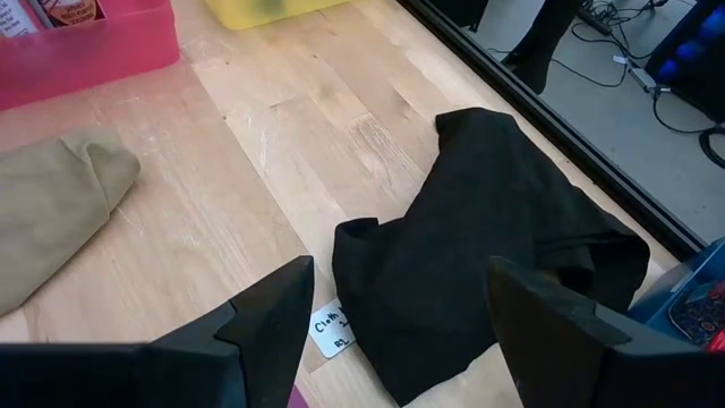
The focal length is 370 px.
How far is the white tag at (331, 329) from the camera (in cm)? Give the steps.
Actual size ≈ 3.4 cm
Edges: (319, 310), (344, 348)
Size in the image = sqrt((344 - 319)^2 + (348 - 310)^2) = 45 px
Distance from the camera = focal length * actual size / size in the image = 370 * 3.4 / 45 = 28.0 cm
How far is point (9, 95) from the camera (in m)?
0.339
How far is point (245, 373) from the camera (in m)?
0.060
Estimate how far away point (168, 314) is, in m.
0.273
